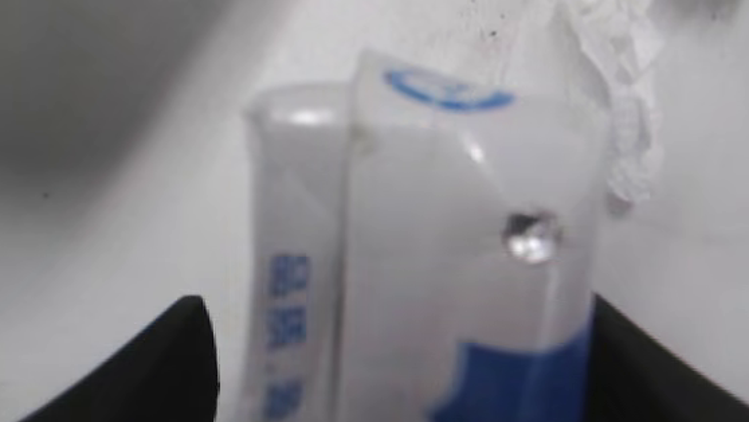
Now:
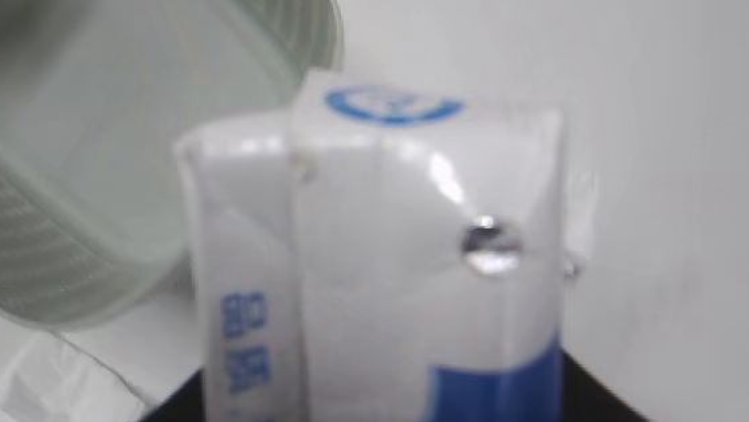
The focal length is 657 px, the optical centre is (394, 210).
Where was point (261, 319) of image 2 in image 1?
moved
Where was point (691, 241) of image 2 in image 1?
out of view
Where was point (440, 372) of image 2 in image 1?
moved
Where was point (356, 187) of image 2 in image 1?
moved
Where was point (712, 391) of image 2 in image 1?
out of view
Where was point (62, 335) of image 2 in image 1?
out of view
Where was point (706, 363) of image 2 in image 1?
out of view
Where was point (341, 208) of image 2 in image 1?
moved
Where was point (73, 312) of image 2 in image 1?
out of view
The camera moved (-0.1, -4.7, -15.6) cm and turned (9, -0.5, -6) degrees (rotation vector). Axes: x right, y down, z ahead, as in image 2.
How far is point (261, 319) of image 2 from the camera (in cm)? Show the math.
Match in image 1: it moved, so can't triangulate
Estimated depth ≈ 6.7 cm
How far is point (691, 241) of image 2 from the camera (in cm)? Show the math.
Match in image 1: out of view, so can't triangulate
Estimated depth ≈ 32.5 cm
